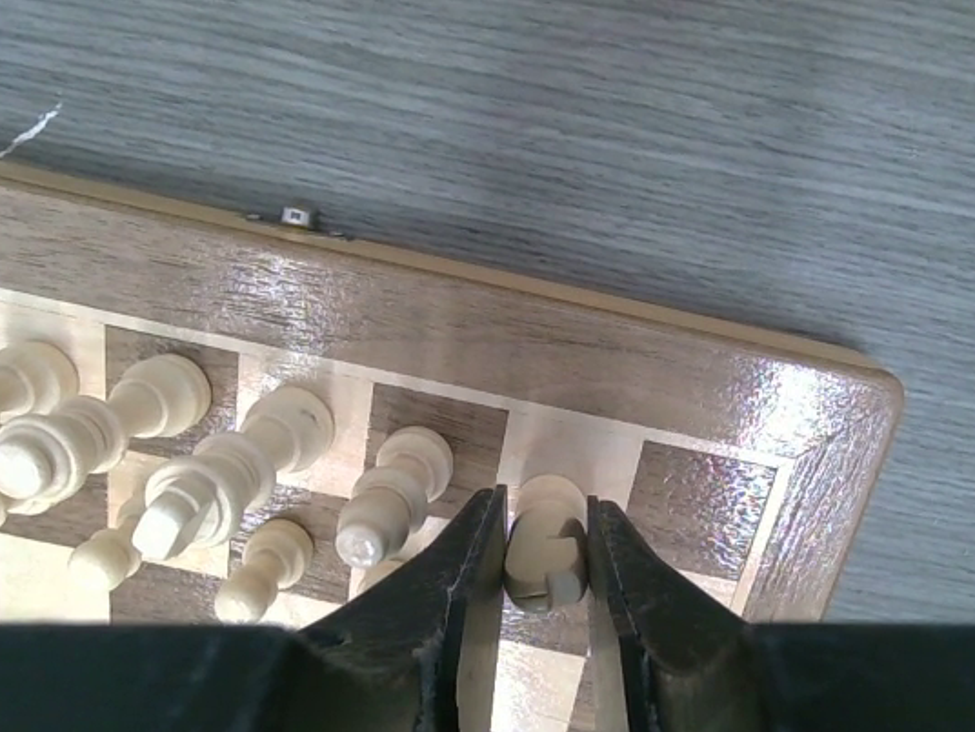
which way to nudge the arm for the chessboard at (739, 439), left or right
right
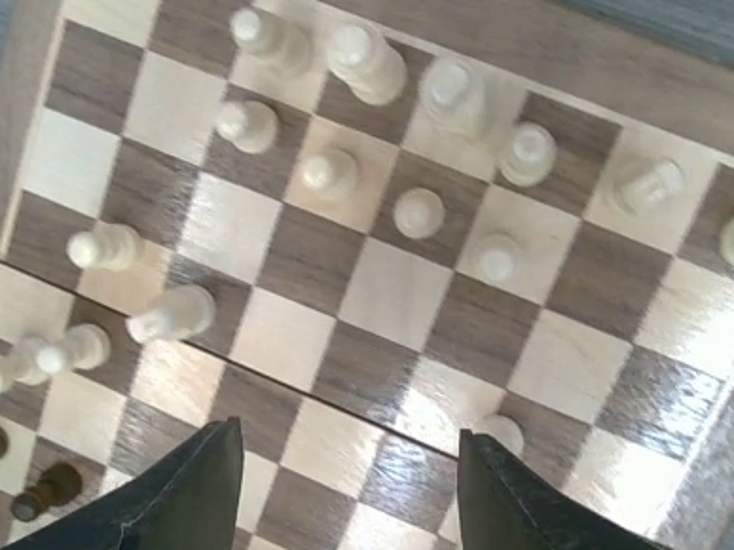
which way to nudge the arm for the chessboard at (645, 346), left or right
right
